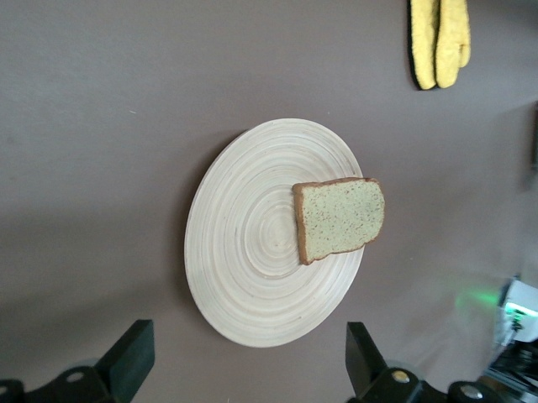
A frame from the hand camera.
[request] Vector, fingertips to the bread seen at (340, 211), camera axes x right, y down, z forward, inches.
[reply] (4.3, -2.1, 11.8)
